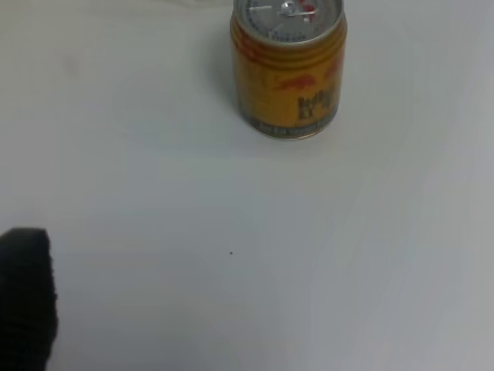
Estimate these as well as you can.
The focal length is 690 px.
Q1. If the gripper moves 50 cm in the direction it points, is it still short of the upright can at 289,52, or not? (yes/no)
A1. No

